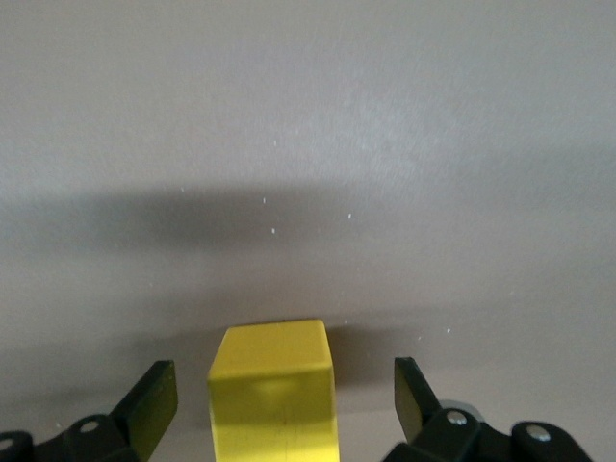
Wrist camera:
Input: From this vantage point, how far off is the block at (274,389)? Round it.
Output: Somewhere near 14 centimeters.
Input: Please report the distance between the lens and the point at (34,70). Round it.
Output: I'd say 17 centimeters.
Input: Give an estimate of the distance between the point at (228,221) and the block at (274,389). Round it.
Output: Just about 8 centimeters.
Input: Find the distance between the point at (448,215) and the camera. Round it.
Output: 18 centimeters or so.
Input: distance from camera to the point at (526,286)? Round it.
Output: The camera is 19 centimeters from the point at (526,286).
Input: I want to know how far the point at (448,215) is from the point at (34,70). Round it.
Output: I'd say 21 centimeters.
Input: Compute the depth of the point at (228,221) in camera coordinates. Round it.
Output: I'd estimate 18 centimeters.
